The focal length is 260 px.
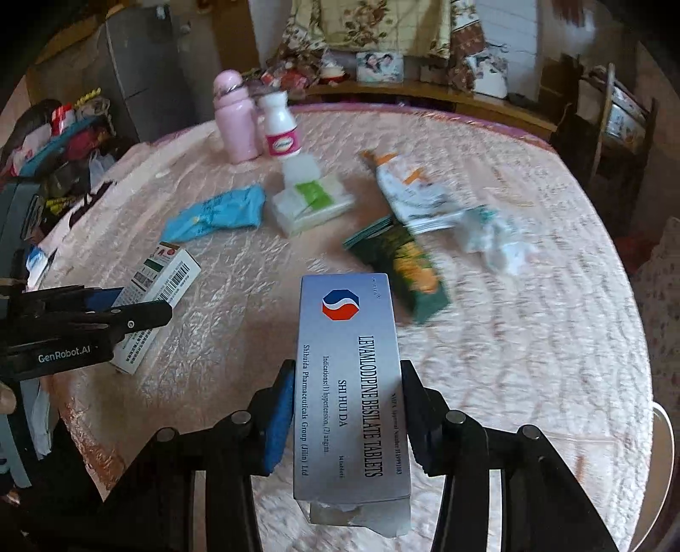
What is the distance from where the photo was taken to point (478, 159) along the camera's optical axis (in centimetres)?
32.3

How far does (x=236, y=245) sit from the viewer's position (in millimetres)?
239

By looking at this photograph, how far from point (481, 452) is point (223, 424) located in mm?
78

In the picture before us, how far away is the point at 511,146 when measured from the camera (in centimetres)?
36.6

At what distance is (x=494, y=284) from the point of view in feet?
0.612

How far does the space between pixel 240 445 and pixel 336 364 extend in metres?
0.054

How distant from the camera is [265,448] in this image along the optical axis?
0.067 metres

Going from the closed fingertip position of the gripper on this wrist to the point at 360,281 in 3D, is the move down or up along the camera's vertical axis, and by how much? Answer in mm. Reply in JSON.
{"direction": "up", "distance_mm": 46}

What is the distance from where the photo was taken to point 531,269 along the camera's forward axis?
0.630ft

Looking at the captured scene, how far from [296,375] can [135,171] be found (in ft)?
2.067

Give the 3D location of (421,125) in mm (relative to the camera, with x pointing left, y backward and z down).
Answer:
(-159, -419, -350)

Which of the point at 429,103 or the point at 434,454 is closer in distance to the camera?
the point at 434,454

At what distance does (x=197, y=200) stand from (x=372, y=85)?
4.083ft

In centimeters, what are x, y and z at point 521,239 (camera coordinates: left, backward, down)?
(-15.3, -18.2, -5.2)

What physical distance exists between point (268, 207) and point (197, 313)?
0.143 metres

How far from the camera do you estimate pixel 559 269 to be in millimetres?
189

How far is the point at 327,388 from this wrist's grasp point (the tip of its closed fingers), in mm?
29

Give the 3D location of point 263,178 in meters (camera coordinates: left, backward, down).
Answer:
(0.107, -0.318, -0.166)

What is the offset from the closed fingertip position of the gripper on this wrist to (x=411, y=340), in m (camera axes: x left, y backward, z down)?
(-0.044, -0.038, -0.010)

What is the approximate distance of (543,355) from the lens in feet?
0.479

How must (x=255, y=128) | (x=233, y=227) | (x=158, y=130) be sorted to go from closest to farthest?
(x=233, y=227), (x=255, y=128), (x=158, y=130)

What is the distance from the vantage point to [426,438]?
0.229ft

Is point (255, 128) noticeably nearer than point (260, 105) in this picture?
No

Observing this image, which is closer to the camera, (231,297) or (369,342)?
(369,342)

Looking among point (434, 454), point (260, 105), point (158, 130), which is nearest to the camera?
point (434, 454)

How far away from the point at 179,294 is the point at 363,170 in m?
0.258

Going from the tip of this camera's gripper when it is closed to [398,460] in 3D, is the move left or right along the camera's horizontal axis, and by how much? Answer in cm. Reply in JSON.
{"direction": "right", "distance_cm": 2.0}
